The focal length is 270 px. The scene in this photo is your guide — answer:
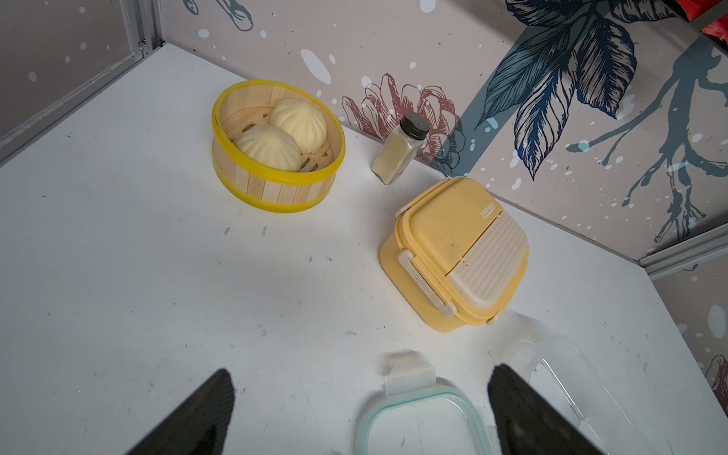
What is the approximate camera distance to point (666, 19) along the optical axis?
399 mm

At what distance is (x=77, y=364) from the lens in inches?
8.19

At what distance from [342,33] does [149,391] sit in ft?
1.566

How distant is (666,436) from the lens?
1.406 ft

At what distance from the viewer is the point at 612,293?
22.71 inches

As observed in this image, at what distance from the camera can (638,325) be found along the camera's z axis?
55.5 centimetres

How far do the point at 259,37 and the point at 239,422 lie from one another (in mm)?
488

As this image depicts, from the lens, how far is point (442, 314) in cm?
30.4

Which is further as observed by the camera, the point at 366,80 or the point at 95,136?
the point at 366,80

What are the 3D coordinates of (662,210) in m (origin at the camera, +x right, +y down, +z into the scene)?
(0.696, -0.037, 0.651)

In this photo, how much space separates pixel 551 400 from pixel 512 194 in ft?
1.315

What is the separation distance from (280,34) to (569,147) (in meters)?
0.576

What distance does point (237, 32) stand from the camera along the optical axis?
431 millimetres

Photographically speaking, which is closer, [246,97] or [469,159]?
[246,97]

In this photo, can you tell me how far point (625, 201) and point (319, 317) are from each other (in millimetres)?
745

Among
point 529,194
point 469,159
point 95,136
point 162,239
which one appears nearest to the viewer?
point 162,239

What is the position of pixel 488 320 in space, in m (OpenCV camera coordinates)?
(0.138, 0.096, 0.309)

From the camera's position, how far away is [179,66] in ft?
1.337

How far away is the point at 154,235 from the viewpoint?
27.6 centimetres

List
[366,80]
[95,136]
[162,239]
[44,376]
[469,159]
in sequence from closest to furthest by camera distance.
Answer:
[44,376], [162,239], [95,136], [366,80], [469,159]

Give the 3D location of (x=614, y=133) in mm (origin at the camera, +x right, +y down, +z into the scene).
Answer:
(478, -169, 530)

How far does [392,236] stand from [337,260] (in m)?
0.075
